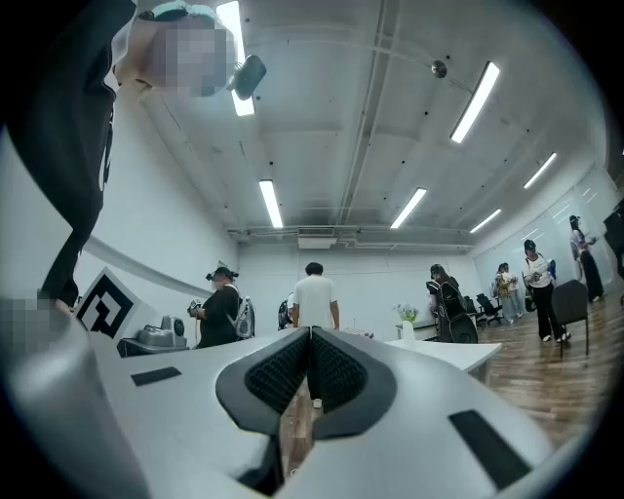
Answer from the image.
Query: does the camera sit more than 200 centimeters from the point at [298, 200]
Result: Yes
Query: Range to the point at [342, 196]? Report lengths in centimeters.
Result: 299.3 centimeters
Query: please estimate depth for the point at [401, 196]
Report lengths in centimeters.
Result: 322.5 centimeters
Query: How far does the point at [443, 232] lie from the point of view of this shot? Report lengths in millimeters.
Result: 4283 millimeters
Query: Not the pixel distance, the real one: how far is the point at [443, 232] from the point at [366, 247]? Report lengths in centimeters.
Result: 337.6 centimeters
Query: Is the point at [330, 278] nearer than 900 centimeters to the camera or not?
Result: Yes
